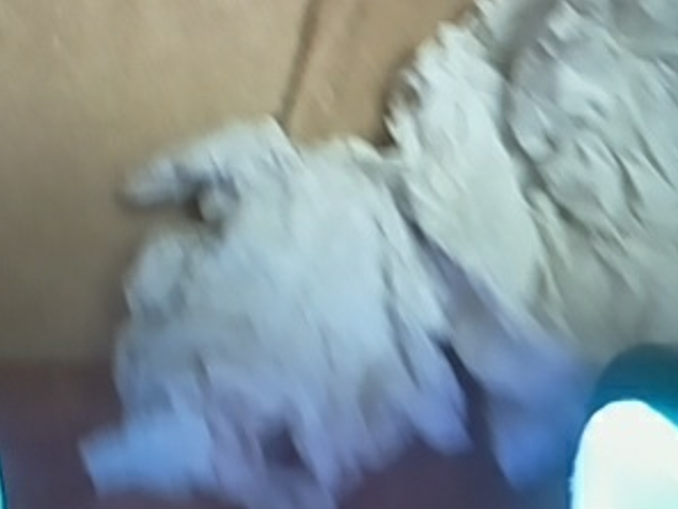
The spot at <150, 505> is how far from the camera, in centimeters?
10.2 cm
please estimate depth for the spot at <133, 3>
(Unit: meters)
0.094 m
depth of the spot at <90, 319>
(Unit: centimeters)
9.9 cm
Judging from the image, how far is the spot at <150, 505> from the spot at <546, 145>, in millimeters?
69 mm
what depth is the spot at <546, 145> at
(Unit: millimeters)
90 mm
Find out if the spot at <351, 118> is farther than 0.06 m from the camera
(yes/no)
yes
